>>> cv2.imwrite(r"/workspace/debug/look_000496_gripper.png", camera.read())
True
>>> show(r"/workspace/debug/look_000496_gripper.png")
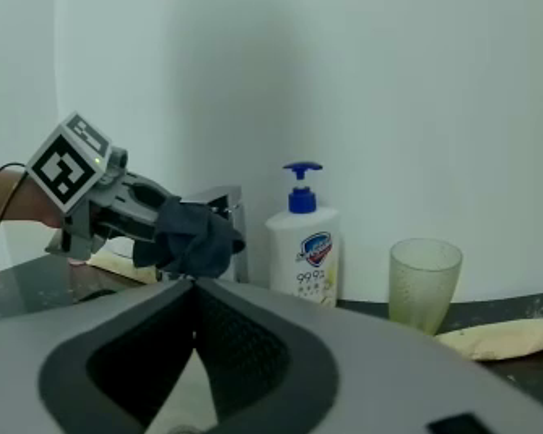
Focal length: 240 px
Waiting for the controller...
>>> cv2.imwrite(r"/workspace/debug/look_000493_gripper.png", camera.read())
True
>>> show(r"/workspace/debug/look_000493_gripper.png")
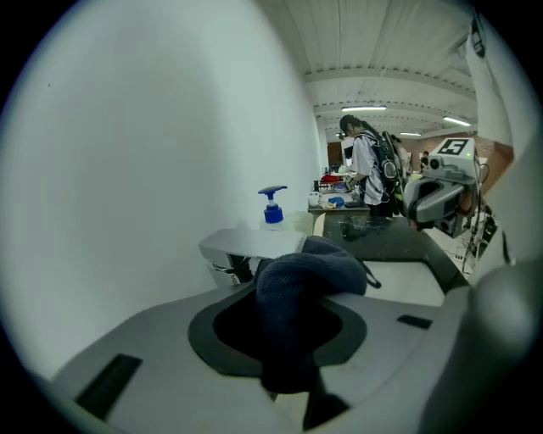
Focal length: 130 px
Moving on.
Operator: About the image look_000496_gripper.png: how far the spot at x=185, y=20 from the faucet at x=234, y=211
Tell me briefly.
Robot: Somewhere around 34.8 cm.
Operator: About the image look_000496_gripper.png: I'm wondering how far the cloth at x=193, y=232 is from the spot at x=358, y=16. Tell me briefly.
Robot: Roughly 35.6 cm.
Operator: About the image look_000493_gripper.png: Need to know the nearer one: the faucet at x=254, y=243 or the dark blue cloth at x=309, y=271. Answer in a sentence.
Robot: The dark blue cloth is the nearer one.
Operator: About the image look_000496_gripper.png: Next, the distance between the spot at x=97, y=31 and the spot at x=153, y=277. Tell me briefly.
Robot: Estimated: 57.7 cm.
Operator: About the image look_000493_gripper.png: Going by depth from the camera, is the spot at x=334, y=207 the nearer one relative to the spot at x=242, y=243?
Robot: No.
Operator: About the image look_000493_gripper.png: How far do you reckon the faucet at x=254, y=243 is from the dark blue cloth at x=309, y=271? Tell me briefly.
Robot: About 5.1 cm.
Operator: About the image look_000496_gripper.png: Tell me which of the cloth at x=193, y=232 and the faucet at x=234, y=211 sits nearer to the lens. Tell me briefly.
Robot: The cloth, by the look of it.
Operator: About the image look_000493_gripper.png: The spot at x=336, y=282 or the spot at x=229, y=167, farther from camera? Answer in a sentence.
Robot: That would be the spot at x=229, y=167.
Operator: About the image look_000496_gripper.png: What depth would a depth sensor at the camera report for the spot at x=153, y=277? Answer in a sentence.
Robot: It's roughly 41.4 cm from the lens.
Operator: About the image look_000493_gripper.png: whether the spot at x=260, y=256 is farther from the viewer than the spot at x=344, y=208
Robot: No.
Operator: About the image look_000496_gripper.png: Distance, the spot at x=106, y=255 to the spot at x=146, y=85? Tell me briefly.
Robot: Best guess: 38.0 cm.
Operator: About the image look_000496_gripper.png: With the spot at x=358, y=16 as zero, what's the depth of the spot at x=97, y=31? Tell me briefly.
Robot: Around 8.8 cm, I think.
